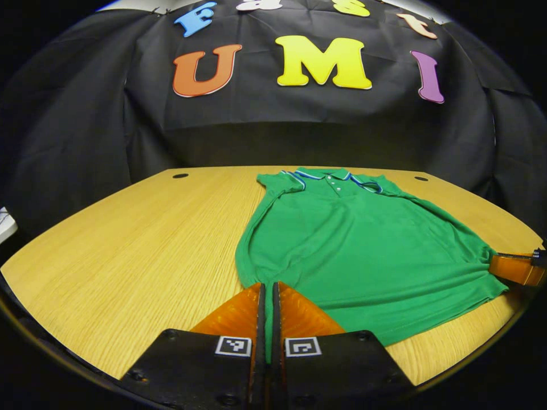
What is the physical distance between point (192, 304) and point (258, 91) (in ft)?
2.216

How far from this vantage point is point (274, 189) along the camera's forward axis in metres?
0.380

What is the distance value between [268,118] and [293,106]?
102mm

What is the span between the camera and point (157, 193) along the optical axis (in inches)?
15.67

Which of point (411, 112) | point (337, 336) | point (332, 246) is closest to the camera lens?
point (337, 336)

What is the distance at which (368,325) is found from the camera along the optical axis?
0.323 ft

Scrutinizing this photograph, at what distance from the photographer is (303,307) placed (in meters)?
0.101

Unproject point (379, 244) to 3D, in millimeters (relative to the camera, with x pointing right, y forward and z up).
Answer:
(134, 198, -56)

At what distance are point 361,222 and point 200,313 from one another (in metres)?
0.241

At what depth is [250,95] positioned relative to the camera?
20.83 inches

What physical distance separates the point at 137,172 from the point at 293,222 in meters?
0.753

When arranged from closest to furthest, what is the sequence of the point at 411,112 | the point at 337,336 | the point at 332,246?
the point at 337,336
the point at 332,246
the point at 411,112

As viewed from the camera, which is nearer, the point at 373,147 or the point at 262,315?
the point at 262,315

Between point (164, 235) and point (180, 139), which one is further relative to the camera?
point (180, 139)

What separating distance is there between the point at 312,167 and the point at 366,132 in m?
0.260

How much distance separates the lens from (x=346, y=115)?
539mm

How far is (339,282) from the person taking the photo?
0.150m

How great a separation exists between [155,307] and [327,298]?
160 millimetres

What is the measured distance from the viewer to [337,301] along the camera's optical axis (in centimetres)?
12.7

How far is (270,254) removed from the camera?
0.198m

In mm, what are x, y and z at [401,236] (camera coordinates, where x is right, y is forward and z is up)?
(180, 208, -49)

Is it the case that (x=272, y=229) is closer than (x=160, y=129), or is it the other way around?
(x=272, y=229)

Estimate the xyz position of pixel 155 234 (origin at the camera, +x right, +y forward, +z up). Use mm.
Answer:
(-180, 234, -50)
